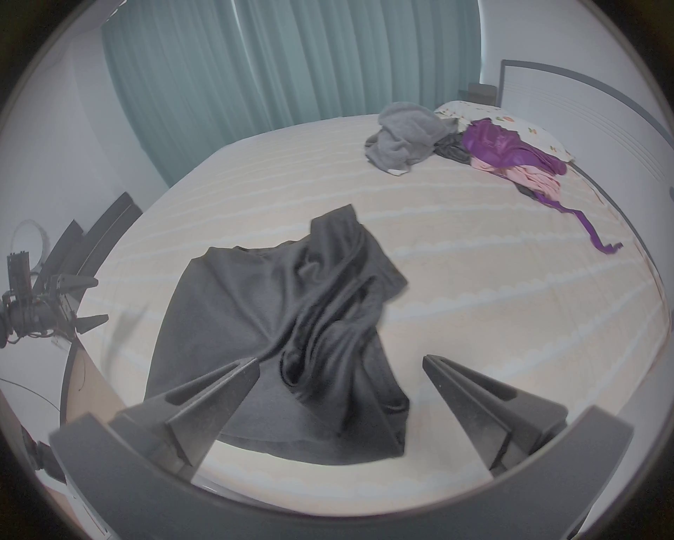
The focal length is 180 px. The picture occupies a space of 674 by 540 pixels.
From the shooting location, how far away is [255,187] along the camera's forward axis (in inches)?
15.69

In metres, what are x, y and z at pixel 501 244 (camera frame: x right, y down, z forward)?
(0.224, -0.036, 0.194)

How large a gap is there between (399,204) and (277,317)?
23.8 centimetres

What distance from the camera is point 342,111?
1.112m

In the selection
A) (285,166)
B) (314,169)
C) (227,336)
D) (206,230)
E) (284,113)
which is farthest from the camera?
(284,113)

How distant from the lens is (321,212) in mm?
285

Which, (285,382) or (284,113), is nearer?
(285,382)

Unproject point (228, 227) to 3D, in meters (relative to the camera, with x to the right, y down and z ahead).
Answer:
(-0.207, -0.081, 0.311)

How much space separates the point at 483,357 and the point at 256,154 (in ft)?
2.823

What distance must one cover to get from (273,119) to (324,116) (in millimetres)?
413

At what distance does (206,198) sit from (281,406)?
1.843ft

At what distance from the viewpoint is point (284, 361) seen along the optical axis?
13.8 cm

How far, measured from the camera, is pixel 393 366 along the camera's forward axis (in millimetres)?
140

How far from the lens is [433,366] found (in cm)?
7.9

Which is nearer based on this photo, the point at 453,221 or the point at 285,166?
the point at 453,221

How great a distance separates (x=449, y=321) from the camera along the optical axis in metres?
0.154

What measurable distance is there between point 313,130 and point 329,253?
0.851m

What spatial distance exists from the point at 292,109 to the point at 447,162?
137.0 cm

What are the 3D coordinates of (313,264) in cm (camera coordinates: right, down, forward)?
(-2.5, -0.6, 19.7)

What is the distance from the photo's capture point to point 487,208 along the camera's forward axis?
0.238 metres

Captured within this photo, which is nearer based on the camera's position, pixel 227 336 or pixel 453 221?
pixel 227 336

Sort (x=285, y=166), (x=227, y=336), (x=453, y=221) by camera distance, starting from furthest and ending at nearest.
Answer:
(x=285, y=166) > (x=453, y=221) > (x=227, y=336)

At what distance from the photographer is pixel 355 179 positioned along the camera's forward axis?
33.9 cm
